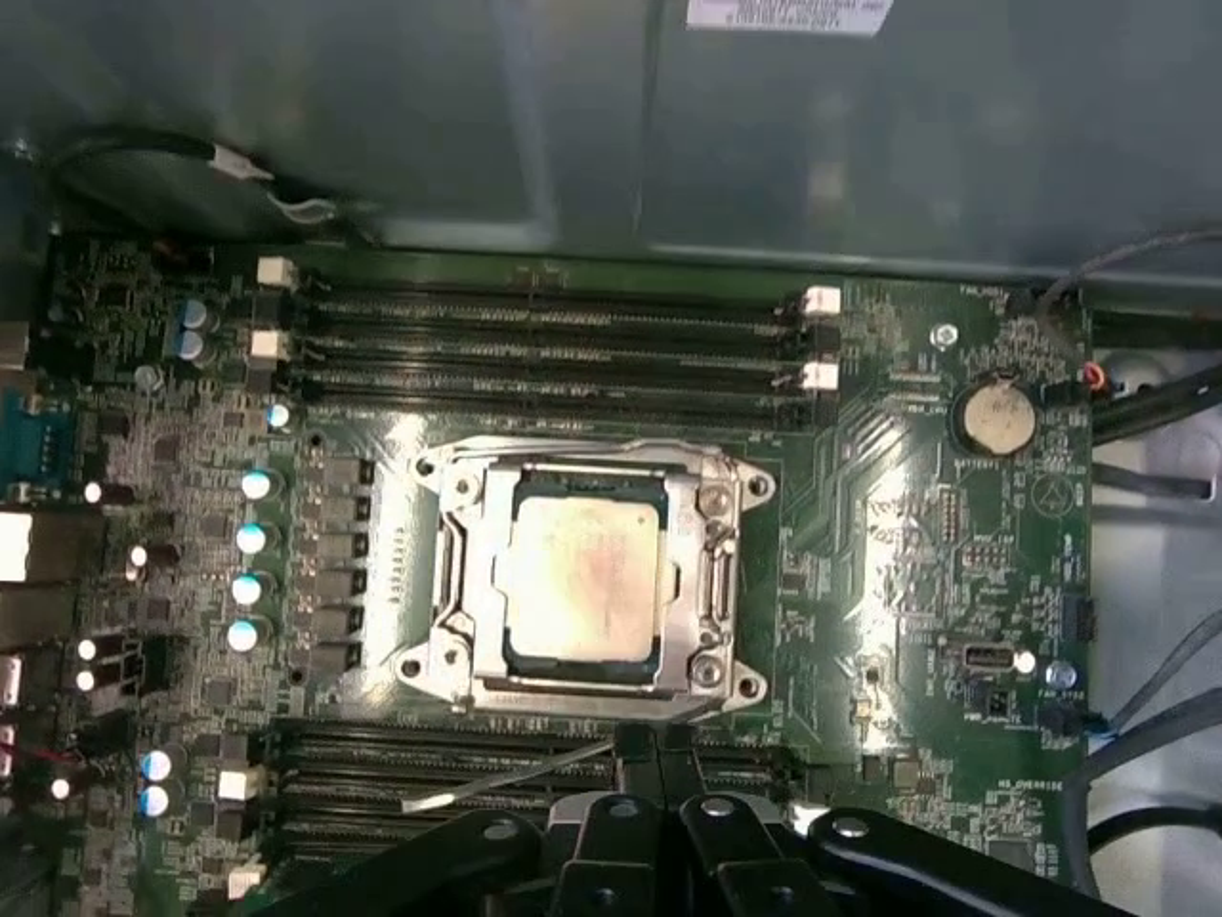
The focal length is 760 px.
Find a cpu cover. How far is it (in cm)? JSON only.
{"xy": [724, 575], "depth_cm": 20.6}
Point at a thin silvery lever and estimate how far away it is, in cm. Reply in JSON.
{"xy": [518, 774], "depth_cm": 20.6}
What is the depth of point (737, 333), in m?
0.215
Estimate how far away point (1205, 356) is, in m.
0.232
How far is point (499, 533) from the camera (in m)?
0.207
